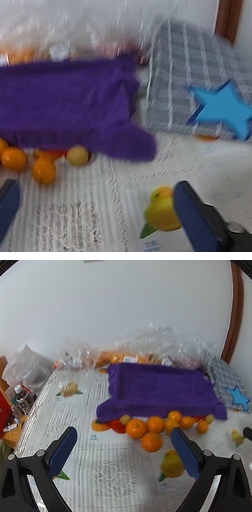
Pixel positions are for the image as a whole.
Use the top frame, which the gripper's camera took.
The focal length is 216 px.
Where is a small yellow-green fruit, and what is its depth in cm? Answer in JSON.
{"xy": [77, 155], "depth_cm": 27.5}
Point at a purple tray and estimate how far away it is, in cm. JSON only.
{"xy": [40, 103], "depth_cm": 37.3}
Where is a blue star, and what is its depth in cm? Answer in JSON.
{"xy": [225, 106], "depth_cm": 31.9}
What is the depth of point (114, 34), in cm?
44.1
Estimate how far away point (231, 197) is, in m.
0.22
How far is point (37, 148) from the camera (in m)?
0.30
